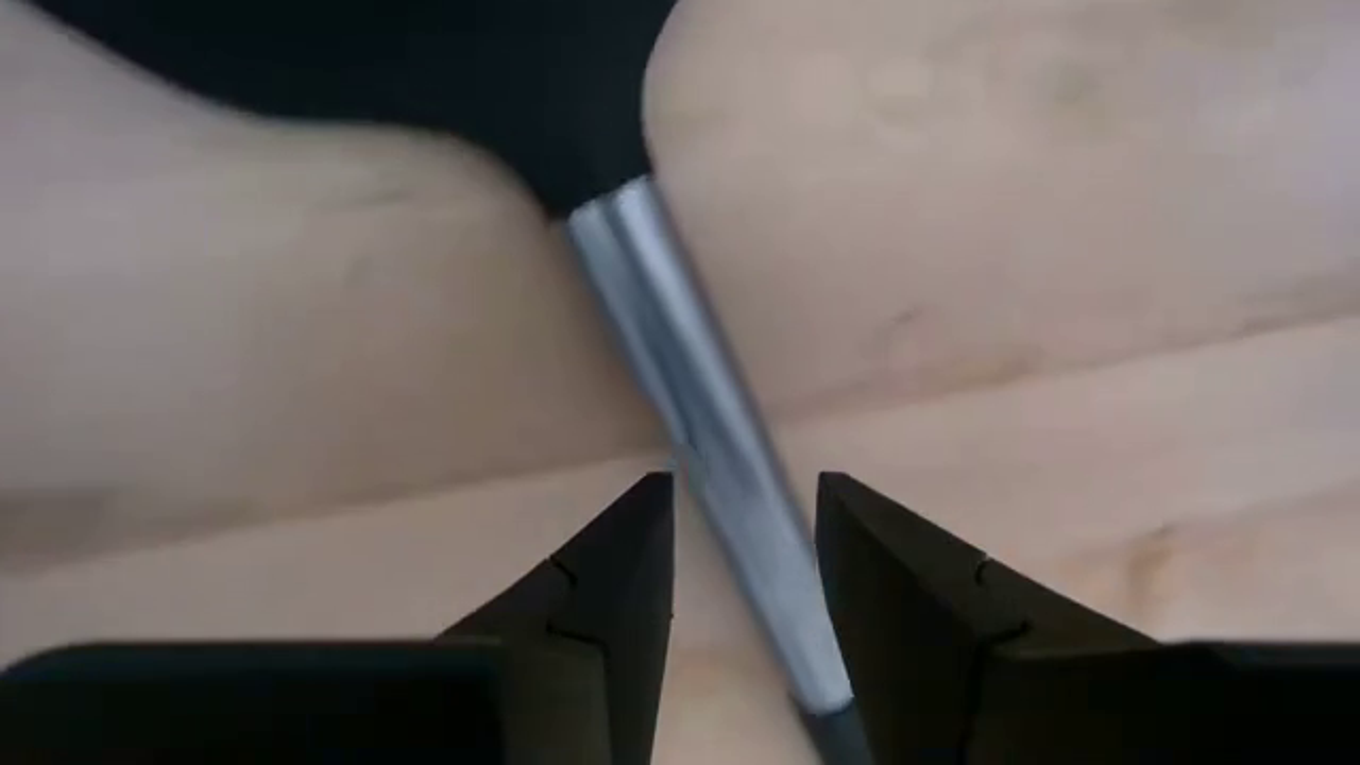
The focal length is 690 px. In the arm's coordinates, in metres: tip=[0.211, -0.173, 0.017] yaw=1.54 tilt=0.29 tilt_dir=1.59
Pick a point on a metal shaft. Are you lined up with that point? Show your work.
Metal shaft: at (691, 426)
Going straight down, the gripper lands at: (718, 469)
Error right in the picture ≈ -0.004 m
Error up in the picture ≈ 0.009 m
Picture right, in the arm's axes = (cos(yaw), sin(yaw)) = (cos(1.54), sin(1.54)) = (0.031, 1.000)
Picture up, in the arm's axes = (-sin(yaw), cos(yaw)) = (-1.000, 0.031)
Move = error right × picture right + error up × picture up = -0.004 × (0.031, 1.000) + 0.009 × (-1.000, 0.031) = (-0.009, -0.004) m
Goal = tip + move = (0.211, -0.173) + (-0.009, -0.004) = (0.202, -0.177) m
Distance to move = √((-0.009)² + (-0.004)²) = 0.010 m
Lined up (within 0.02 m)? 0.010 < 0.02, so yes
